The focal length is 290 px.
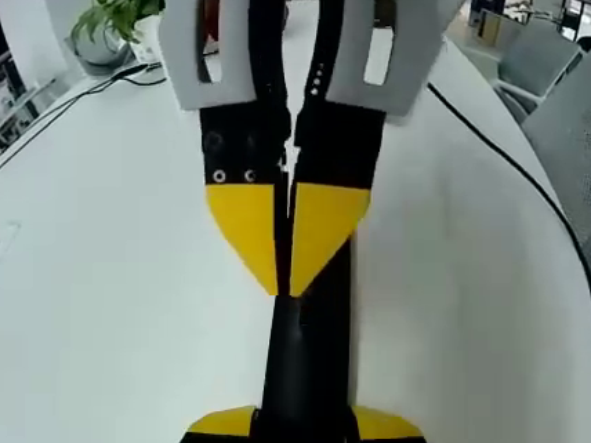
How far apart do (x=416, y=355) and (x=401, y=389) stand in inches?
0.78

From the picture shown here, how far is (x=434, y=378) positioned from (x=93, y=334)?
20.9cm

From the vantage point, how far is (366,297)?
15.2cm

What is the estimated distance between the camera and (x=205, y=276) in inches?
6.72

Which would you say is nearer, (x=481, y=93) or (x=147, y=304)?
(x=147, y=304)

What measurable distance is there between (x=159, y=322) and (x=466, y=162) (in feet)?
0.86

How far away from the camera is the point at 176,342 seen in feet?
0.47

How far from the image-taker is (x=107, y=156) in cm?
29.0

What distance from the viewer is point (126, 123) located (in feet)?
1.12

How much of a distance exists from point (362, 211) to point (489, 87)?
42.1cm

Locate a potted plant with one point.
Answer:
(119,6)

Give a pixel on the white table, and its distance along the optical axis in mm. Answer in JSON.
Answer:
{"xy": [97, 323], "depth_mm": 155}

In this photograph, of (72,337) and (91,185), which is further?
(91,185)

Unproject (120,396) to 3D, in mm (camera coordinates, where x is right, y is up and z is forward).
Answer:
(-103, -96, 123)

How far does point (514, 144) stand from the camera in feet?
0.78

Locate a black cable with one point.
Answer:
[517,167]

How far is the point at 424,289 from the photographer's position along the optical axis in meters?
0.15

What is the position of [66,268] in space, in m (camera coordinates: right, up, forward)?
(-0.194, -0.032, 0.189)

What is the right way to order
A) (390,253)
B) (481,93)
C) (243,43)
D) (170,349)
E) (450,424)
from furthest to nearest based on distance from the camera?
(481,93) > (390,253) > (170,349) > (450,424) > (243,43)

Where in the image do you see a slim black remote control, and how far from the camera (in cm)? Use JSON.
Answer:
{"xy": [303, 365], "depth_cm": 12.2}

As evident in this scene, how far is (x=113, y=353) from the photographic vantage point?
0.14m
